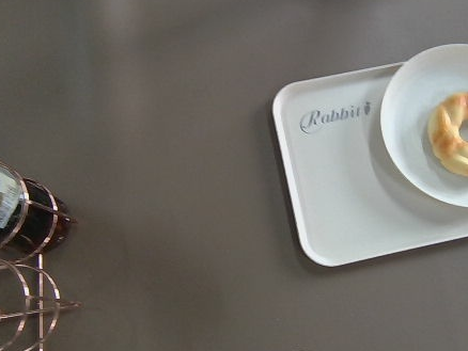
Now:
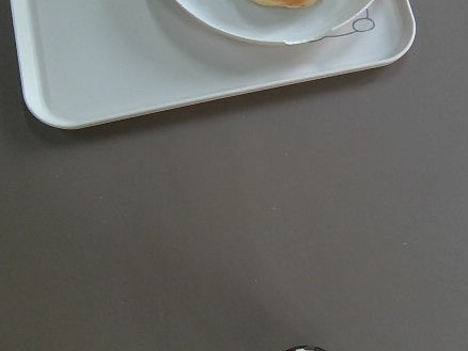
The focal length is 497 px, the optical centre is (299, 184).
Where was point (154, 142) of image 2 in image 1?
[386, 275]
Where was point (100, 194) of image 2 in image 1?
[352, 313]
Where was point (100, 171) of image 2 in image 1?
[351, 295]
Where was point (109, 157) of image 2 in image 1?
[356, 285]
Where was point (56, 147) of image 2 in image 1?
[319, 277]
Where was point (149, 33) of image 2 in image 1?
[377, 193]
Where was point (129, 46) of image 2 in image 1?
[364, 203]
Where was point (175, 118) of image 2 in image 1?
[399, 257]
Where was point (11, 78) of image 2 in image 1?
[284, 226]
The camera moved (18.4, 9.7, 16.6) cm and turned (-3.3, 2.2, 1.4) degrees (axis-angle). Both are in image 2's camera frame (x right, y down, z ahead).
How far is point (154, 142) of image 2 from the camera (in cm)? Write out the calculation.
Same point in image 1: (386, 275)
Lens distortion: small
Corrected for the turn = (386, 275) rotated by (3.3, -2.2, -1.4) degrees = (368, 243)
Parallax in x = 368 - 154 = 214 px
Pixels from centre = 368 - 299 = 69 px
Depth = (focal length * move right - pixels from centre * move ahead) / parallax = (497 * 18.4 - 69 * 16.6) / 214 = (9144.8 - 1145.4) / 214 = 7999.4 / 214 = 37.4 cm
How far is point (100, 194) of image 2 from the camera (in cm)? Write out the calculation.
Same point in image 1: (352, 313)
Lens distortion: small
Corrected for the turn = (352, 313) rotated by (3.3, -2.2, -1.4) degrees = (335, 281)
Parallax in x = 335 - 100 = 235 px
Pixels from centre = 335 - 299 = 36 px
Depth = (focal length * move right - pixels from centre * move ahead) / parallax = (497 * 18.4 - 36 * 16.6) / 235 = (9144.8 - 597.6) / 235 = 8547.2 / 235 = 36.4 cm
